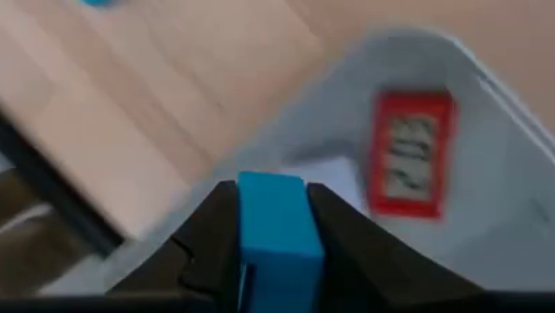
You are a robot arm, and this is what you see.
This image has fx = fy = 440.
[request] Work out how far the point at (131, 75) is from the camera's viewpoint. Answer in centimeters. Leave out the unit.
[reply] 25.5
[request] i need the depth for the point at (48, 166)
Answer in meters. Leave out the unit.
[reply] 0.296
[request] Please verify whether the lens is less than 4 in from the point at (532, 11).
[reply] No.
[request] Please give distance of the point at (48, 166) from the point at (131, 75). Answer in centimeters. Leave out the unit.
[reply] 9.9
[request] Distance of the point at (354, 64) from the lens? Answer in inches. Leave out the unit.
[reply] 9.0
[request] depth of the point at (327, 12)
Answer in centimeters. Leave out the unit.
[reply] 22.0
